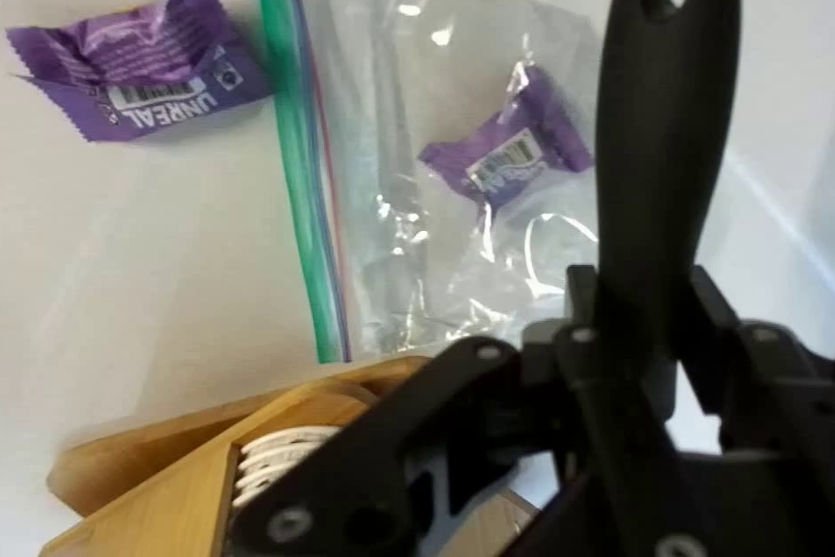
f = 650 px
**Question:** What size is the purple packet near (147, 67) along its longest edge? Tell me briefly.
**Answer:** The longest visible dimension of the purple packet near (147, 67) is 6.8 cm.

